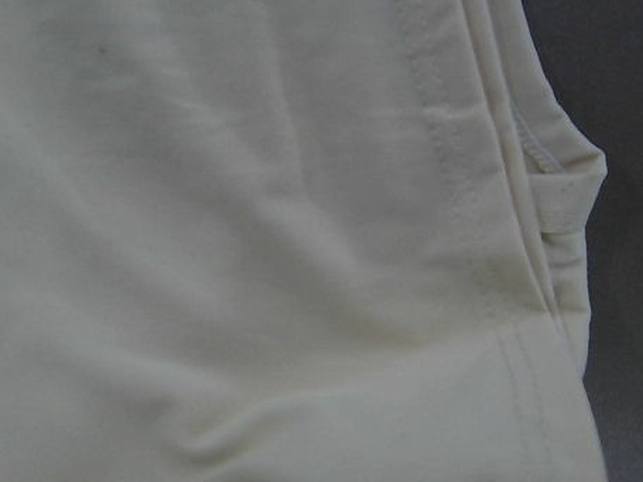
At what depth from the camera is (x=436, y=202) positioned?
7.73 inches

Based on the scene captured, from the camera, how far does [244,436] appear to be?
0.194m

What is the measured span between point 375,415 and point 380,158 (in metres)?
0.076

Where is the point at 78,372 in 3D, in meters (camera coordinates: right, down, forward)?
(-0.074, 0.040, 0.201)

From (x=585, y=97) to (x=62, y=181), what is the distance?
0.165 metres

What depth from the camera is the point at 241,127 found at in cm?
20.1

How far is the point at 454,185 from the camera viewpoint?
0.195 meters

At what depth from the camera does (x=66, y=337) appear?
0.665 ft

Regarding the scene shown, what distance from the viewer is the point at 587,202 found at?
0.198 m

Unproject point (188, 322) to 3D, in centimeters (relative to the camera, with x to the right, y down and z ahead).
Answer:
(-4.1, 2.5, 20.2)

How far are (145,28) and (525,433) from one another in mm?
166

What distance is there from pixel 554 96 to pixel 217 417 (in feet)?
0.463

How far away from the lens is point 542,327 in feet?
0.636

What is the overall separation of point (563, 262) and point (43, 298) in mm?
160

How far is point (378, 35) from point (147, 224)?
0.092 metres

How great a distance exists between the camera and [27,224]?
0.208 meters

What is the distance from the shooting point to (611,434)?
214 millimetres

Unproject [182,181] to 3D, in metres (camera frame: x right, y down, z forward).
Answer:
(-0.043, -0.019, 0.203)
